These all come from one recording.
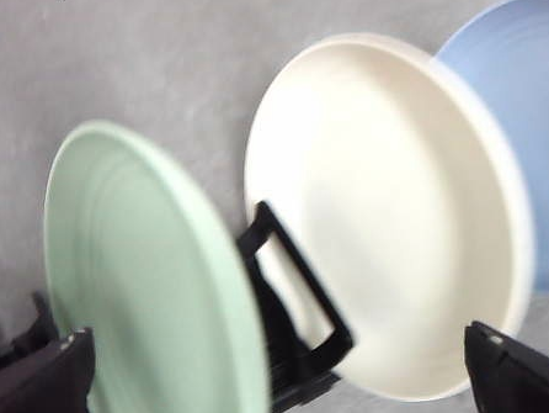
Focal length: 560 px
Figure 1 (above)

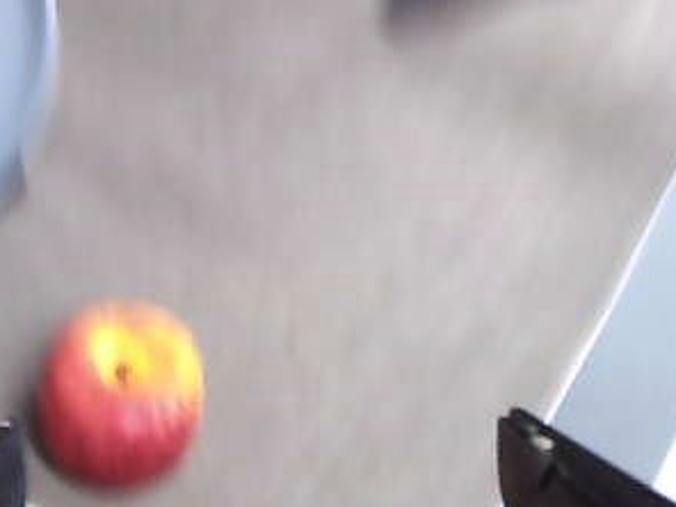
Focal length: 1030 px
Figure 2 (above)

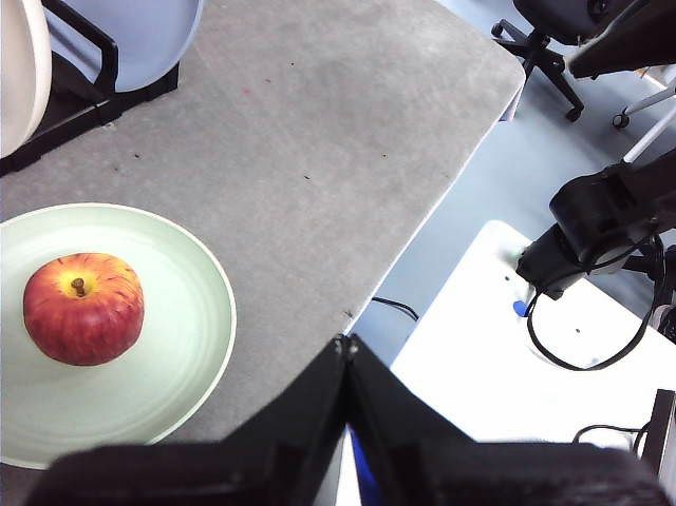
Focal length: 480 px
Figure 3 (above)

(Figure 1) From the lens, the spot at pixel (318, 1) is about 22.3 in away.
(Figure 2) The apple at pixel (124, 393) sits 16.7 in from the camera.
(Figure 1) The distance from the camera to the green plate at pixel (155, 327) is 11.0 in.
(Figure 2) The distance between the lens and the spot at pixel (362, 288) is 22.2 in.
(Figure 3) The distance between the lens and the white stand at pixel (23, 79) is 12.9 in.
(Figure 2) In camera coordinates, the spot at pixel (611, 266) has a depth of 24.2 in.
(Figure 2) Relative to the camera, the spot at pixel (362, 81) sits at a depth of 26.0 in.
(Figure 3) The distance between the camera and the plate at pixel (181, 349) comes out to 14.3 in.
